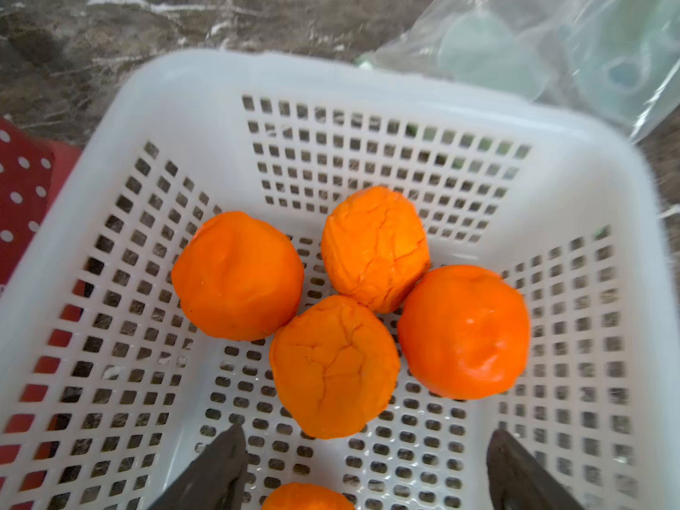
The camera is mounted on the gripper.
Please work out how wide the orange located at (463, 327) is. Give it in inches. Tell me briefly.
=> Maybe 2.6 in.
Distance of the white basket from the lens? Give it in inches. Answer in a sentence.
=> It's 7.4 in away.
